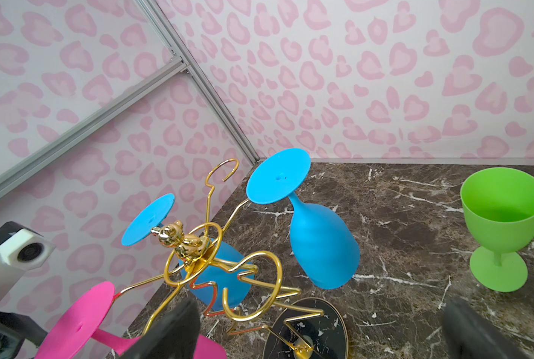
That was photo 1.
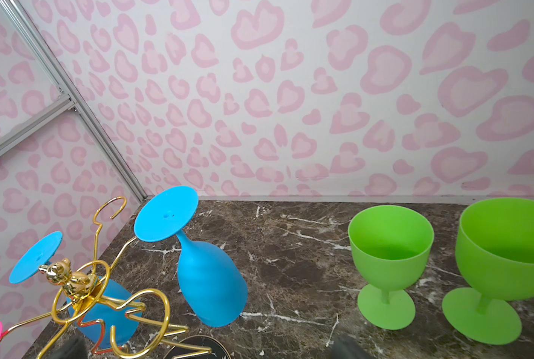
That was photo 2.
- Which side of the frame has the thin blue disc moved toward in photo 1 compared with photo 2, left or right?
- right
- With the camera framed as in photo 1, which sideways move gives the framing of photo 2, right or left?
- right
